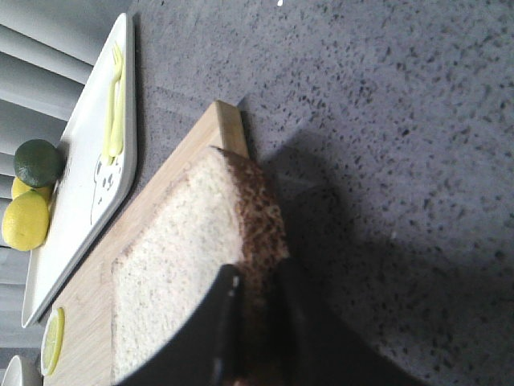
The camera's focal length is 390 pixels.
The breadth of the lime at (38, 161) is about 69 millimetres.
The straight-line distance between the lime at (38, 161) and the white tray at (90, 190) is 186 millimetres.
